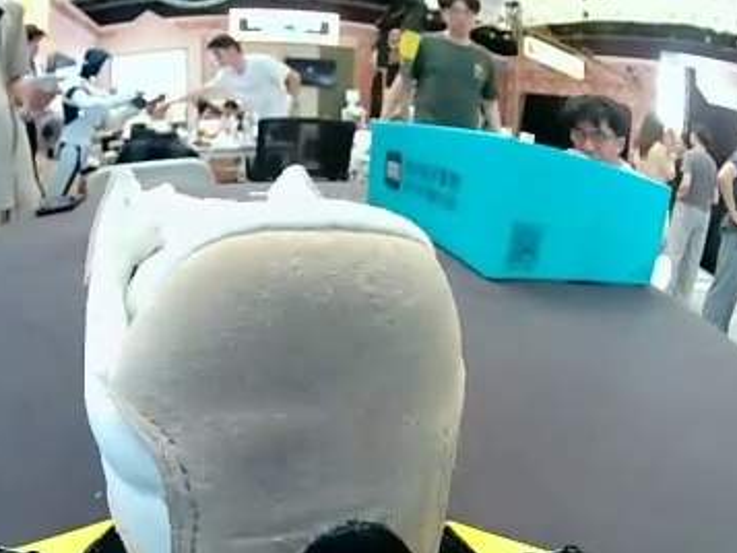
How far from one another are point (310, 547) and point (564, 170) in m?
0.435

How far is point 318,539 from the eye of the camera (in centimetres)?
5.9

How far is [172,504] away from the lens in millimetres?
53

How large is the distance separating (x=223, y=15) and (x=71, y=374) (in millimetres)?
6406

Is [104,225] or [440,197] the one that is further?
[440,197]

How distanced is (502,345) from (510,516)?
0.507ft

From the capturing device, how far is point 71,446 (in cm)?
15.3

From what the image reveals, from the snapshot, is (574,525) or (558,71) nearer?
(574,525)

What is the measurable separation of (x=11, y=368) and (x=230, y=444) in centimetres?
25.1

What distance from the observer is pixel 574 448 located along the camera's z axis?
19.8 cm

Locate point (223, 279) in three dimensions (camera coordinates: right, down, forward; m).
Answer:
(-0.018, 0.000, 0.054)

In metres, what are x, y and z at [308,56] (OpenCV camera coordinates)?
(-0.698, -3.261, 5.773)

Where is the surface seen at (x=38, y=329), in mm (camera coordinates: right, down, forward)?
(-239, 28, 250)

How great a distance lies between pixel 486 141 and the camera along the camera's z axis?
41.0 centimetres

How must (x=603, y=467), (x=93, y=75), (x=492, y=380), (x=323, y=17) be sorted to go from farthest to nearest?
(x=323, y=17) → (x=93, y=75) → (x=492, y=380) → (x=603, y=467)

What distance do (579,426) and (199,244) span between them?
0.763ft

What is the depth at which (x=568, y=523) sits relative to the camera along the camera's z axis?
0.151m

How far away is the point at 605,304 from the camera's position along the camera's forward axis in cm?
41.5

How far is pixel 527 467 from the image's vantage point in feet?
0.597

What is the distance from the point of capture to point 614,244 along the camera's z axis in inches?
18.44

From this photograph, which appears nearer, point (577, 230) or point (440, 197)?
point (577, 230)

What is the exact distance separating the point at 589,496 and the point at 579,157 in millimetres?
347

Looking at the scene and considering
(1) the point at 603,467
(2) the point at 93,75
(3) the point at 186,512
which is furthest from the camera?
(2) the point at 93,75
